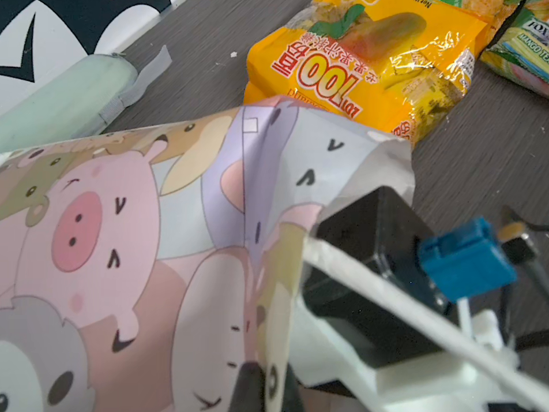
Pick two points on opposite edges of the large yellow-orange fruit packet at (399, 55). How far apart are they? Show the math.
Actual size ~ 15.2 cm
Opposite edges: (281, 27), (472, 73)
Apparent size = sqrt((472 - 281)**2 + (73 - 27)**2) = 196 px
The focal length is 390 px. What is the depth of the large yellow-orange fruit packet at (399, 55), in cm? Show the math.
Depth = focal length * actual size / apparent size = 390 * 15.2 / 196 = 30.2 cm
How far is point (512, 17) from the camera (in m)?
0.370
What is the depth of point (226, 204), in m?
0.142
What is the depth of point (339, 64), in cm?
28.7
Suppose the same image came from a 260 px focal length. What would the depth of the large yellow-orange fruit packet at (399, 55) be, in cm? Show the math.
Depth = focal length * actual size / apparent size = 260 * 15.2 / 196 = 20.2 cm
